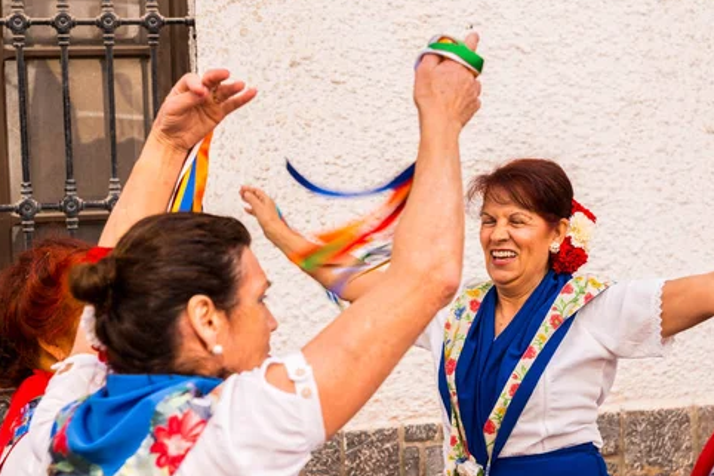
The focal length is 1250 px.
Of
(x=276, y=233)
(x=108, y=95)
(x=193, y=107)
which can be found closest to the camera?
(x=193, y=107)

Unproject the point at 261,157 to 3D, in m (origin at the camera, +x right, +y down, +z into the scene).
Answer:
(-0.36, -0.30, 4.75)

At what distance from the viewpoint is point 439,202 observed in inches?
71.8

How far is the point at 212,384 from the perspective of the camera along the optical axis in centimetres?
185

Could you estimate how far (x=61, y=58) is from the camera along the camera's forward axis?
473cm

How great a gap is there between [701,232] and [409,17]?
4.89ft

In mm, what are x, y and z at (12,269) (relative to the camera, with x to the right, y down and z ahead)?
(-778, 70, 2832)

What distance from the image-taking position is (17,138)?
4848 mm

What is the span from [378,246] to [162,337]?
71 centimetres

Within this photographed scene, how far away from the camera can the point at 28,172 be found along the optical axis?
467 centimetres

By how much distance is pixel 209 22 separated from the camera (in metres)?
4.71

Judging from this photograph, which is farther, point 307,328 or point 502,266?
point 307,328

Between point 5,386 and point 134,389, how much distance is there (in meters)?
1.11

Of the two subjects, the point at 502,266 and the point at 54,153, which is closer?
the point at 502,266

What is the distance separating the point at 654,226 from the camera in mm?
5068

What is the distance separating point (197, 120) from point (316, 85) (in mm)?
2244

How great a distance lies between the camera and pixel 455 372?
3.58 m

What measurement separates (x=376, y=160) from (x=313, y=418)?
3149mm

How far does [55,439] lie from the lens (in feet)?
6.25

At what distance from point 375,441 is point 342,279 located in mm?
1923

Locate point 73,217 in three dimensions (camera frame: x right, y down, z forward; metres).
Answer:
(-1.06, -0.08, 4.69)

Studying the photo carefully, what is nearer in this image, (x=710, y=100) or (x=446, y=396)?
(x=446, y=396)

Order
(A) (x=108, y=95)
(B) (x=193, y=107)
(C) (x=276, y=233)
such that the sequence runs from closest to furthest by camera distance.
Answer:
(B) (x=193, y=107) < (C) (x=276, y=233) < (A) (x=108, y=95)
